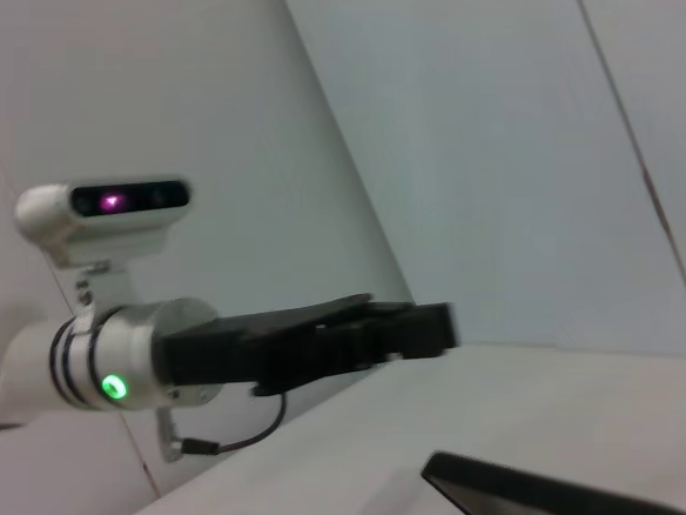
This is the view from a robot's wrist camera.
From the camera's viewpoint, the farther of the surface at (307,506) and the surface at (161,164) is the surface at (161,164).
From the camera's viewpoint, the farther of the surface at (403,58) and the surface at (360,242) is the surface at (360,242).
From the camera's viewpoint, the farther of the surface at (358,154) and the surface at (430,13) is the surface at (358,154).
Seen from the camera, the surface at (462,486) lies at a depth of 33.4 cm.
The distance separating the surface at (358,154) and the surface at (462,486) is roughly 53.3 cm.
The surface at (161,164) and the surface at (360,242) sit about 24.5 cm from each other.
